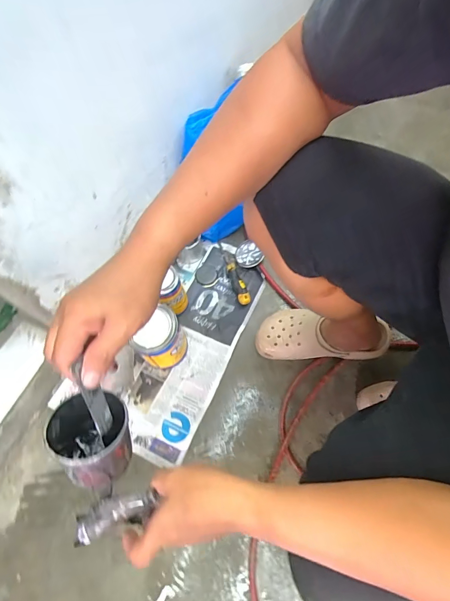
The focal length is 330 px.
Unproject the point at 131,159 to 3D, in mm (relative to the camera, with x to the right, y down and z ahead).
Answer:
(-196, -293, 691)

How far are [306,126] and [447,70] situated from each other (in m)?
0.111

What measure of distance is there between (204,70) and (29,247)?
775mm

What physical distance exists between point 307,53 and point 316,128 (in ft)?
0.200

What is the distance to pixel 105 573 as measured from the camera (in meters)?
0.600

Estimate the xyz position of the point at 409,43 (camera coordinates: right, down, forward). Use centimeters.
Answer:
(13.1, -18.2, 23.6)

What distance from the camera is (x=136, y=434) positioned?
70.3 centimetres

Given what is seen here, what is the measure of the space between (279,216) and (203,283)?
537mm

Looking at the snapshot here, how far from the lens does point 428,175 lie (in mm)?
374

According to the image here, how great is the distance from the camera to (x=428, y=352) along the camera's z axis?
423 mm

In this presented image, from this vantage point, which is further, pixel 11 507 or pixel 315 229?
pixel 11 507

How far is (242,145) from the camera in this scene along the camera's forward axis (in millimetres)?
309

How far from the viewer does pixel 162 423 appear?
2.297ft

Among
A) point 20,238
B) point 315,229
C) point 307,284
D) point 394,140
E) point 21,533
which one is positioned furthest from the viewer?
point 394,140

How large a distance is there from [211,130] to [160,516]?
1.292 feet

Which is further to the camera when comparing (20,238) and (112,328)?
(20,238)

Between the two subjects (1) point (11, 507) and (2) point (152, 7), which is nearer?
(2) point (152, 7)

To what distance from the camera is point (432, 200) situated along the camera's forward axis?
1.220 ft

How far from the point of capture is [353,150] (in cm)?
35.8

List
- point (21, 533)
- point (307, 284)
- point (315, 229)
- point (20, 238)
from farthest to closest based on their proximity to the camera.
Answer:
point (21, 533), point (20, 238), point (307, 284), point (315, 229)

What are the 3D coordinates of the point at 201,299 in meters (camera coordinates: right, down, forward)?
(-0.059, -0.002, 0.830)

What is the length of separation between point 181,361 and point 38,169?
1.529 feet

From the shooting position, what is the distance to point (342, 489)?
315 millimetres
